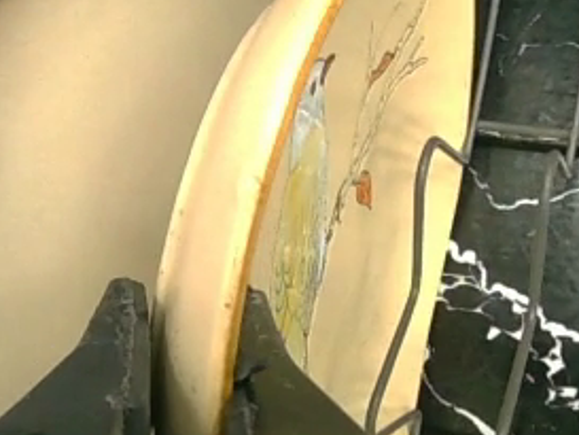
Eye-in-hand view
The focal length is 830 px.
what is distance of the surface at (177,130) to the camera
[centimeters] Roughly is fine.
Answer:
21 cm
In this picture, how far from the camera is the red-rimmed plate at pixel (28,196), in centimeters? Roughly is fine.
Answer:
17 cm
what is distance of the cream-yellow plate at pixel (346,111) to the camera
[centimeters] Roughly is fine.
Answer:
20 cm
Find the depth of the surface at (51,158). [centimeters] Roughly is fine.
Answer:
18 cm
